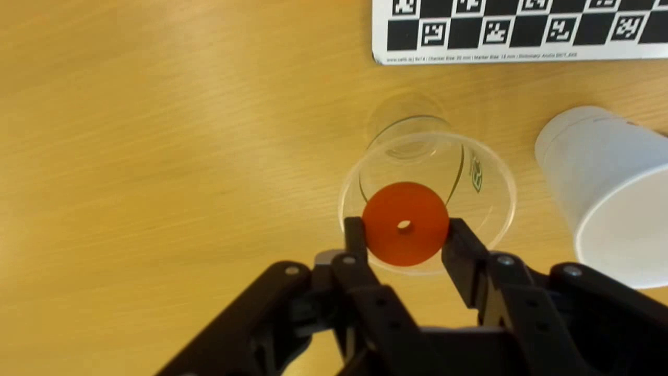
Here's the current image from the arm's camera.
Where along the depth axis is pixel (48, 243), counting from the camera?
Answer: Roughly 39.0 cm from the viewpoint.
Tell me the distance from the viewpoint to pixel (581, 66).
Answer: I'd say 26.2 cm.
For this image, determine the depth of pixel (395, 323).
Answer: Depth: 8.9 cm.
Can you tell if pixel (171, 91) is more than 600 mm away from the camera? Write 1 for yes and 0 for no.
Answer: 0
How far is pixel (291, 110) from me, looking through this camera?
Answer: 29.5 cm or so.
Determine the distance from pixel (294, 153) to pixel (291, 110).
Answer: It comes to 3.6 cm.
